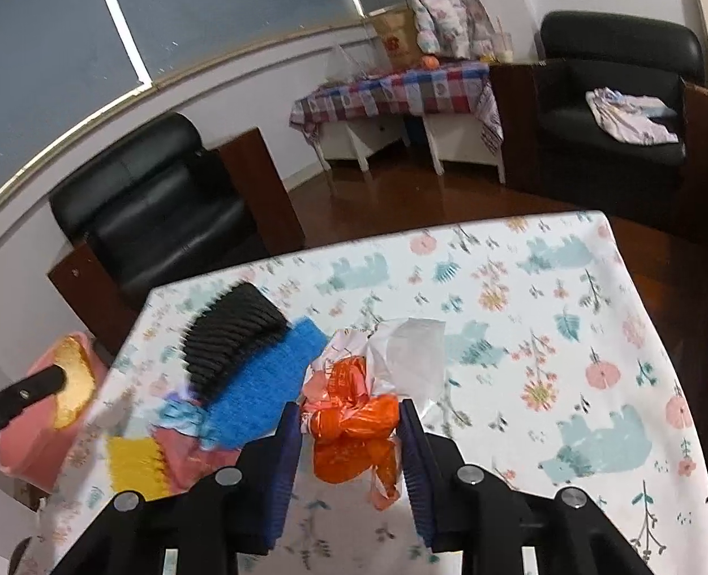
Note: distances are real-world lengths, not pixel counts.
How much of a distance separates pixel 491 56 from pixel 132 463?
1971 mm

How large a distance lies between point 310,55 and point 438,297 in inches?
89.35

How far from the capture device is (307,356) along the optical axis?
0.206 m

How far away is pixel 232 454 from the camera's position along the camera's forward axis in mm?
182

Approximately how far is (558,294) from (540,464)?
0.127m

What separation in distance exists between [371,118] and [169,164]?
1.164 m

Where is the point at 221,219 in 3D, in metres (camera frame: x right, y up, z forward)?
(-0.469, 0.248, 1.161)

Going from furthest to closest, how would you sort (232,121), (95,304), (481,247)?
(232,121) → (95,304) → (481,247)

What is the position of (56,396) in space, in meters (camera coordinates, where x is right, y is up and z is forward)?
(-0.207, -0.068, 0.166)

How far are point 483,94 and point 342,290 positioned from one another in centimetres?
123.2

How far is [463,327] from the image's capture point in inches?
8.96

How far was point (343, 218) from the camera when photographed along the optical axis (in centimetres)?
158.1

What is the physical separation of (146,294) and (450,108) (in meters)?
1.378

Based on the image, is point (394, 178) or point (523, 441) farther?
point (394, 178)

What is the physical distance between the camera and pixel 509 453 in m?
0.151

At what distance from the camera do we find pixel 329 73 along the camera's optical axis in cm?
181.1

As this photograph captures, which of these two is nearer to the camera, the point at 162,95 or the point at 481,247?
the point at 481,247

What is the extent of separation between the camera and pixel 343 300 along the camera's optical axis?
28.8 centimetres

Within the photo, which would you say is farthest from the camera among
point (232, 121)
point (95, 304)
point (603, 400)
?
point (232, 121)

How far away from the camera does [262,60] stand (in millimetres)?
1681

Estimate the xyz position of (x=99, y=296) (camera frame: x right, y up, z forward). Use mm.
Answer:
(-837, -8, 927)

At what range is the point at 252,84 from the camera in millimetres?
1735

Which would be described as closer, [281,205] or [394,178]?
[281,205]
